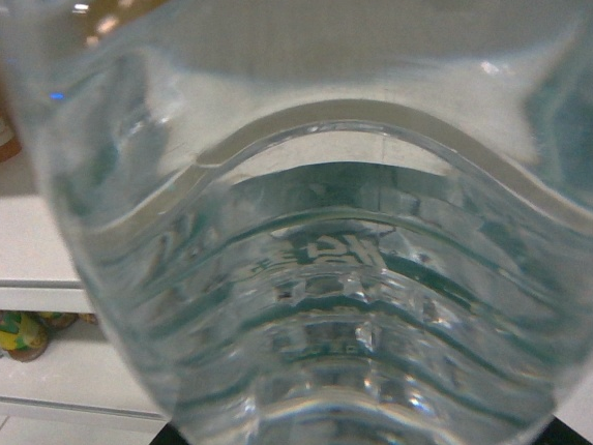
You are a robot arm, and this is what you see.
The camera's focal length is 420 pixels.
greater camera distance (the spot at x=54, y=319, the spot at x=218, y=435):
spot at x=54, y=319
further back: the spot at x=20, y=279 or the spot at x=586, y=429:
spot at x=586, y=429
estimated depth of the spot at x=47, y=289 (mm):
392
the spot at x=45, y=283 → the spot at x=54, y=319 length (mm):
374
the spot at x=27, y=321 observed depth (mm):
683
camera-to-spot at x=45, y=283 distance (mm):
396
